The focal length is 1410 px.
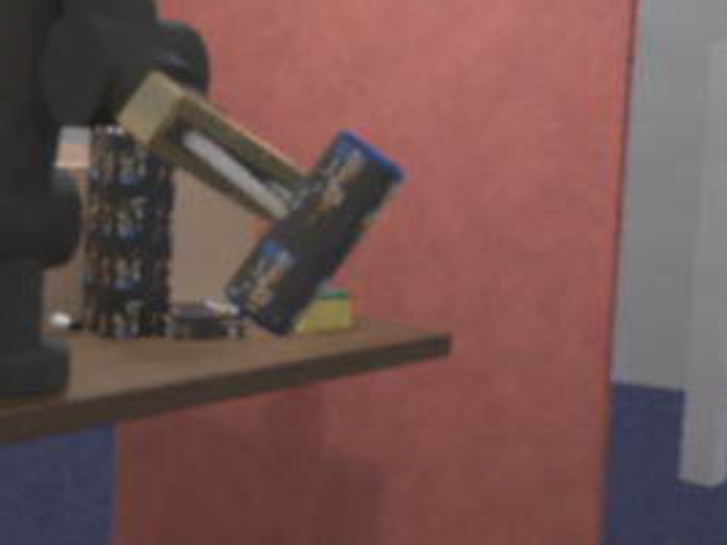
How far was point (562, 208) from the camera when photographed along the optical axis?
1.904 metres

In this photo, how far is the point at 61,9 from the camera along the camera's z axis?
3.688 feet

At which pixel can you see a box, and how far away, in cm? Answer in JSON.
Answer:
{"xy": [126, 238], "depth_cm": 144.3}

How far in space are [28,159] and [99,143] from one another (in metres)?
0.299

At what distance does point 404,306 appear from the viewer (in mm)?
2084

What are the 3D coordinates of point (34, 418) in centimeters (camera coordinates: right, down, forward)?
(-26.4, 11.6, 115.0)

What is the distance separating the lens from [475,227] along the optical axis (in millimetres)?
1996

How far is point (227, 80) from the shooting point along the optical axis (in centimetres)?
227.7

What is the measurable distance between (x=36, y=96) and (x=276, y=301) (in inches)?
14.12

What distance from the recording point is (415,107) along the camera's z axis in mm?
2047

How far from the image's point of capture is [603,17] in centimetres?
184.5

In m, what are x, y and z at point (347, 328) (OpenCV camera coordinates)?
(-0.018, 0.062, 1.591)

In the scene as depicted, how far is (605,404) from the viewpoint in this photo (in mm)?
1895

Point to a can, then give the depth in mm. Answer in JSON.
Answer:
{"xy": [314, 235], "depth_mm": 891}
